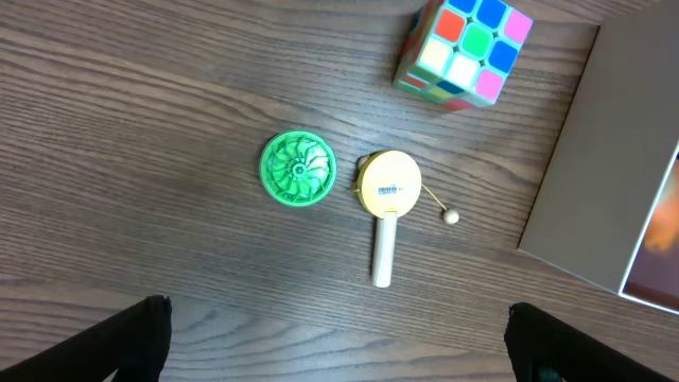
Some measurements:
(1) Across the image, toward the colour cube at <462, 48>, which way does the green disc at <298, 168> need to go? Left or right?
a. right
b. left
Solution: a.
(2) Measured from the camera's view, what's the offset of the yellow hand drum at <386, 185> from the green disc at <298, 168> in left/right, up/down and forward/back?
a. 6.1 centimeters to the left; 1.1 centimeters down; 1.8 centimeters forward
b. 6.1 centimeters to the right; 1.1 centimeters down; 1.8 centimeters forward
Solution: b.
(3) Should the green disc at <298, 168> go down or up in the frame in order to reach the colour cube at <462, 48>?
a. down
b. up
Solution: b.
